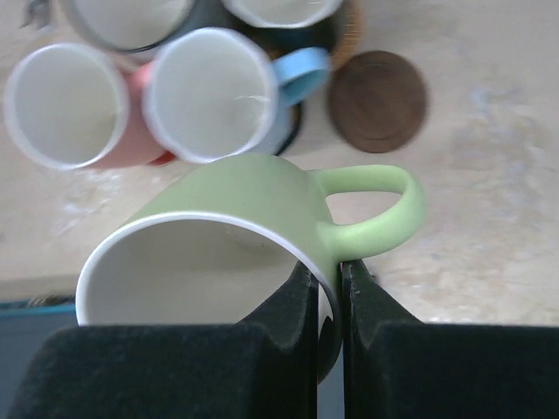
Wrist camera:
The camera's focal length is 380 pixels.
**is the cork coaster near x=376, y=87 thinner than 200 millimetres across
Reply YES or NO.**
YES.

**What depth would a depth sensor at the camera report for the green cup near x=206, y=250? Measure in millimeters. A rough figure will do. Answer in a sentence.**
The distance between the camera and the green cup near x=206, y=250 comes out to 164 millimetres.

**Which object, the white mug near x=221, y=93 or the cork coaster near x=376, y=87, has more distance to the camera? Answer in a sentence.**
Given the white mug near x=221, y=93 and the cork coaster near x=376, y=87, the farther one from the lens is the cork coaster.

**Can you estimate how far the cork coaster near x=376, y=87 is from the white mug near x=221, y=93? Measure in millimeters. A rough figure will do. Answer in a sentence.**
Measured point to point, the white mug near x=221, y=93 and the cork coaster near x=376, y=87 are 137 millimetres apart.

